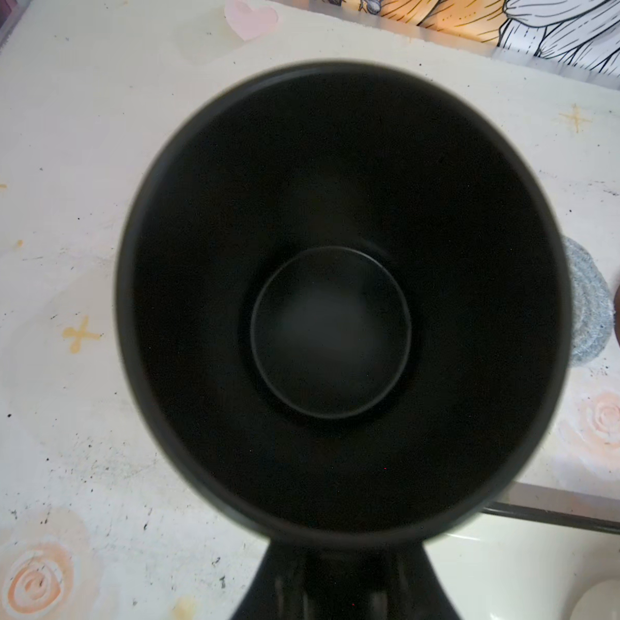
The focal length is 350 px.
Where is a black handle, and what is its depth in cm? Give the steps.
Position in the image: (307, 584)
Edge pixels: (253, 580), (438, 580)
Size in pixels = 438 - 253 = 185 px
Real size ≈ 3.1 cm
Distance from the camera = focal length · real size / size in pixels = 350 · 3.1 / 185 = 5.9 cm
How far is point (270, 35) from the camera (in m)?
0.337
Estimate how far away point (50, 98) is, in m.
0.289
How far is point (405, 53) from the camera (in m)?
0.350
